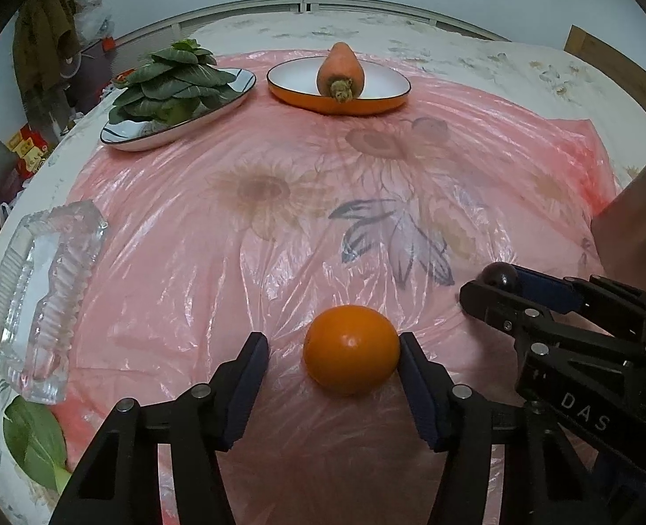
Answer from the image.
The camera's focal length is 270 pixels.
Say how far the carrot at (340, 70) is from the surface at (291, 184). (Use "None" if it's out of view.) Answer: 14.6 cm.
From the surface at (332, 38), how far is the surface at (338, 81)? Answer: 41.6 cm.
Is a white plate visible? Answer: Yes.
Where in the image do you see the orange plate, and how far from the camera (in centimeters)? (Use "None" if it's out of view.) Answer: (341, 108), 22.9 cm
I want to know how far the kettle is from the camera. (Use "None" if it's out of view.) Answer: None
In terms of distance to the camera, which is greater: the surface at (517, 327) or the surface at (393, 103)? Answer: The surface at (393, 103).
